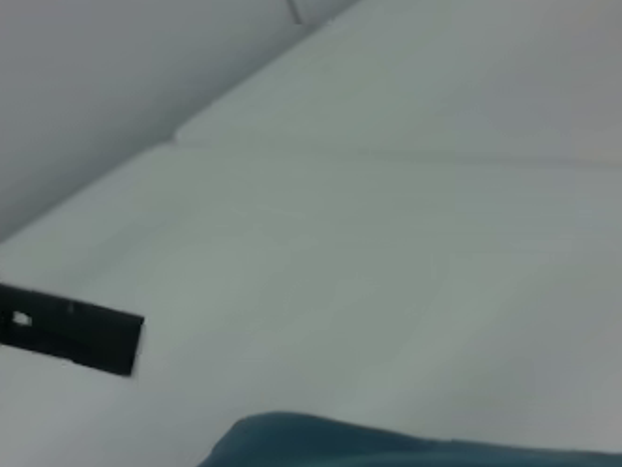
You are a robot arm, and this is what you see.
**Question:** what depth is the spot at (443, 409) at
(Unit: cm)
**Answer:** approximately 45.6 cm

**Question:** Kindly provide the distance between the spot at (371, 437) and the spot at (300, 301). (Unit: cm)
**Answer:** approximately 16.4 cm

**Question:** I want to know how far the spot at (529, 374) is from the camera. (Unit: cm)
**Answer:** approximately 45.4 cm

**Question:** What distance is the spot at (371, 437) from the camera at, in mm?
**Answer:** approximately 432 mm

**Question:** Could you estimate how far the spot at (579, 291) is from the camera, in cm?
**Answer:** approximately 49.1 cm

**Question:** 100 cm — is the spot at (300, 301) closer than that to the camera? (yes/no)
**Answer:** yes

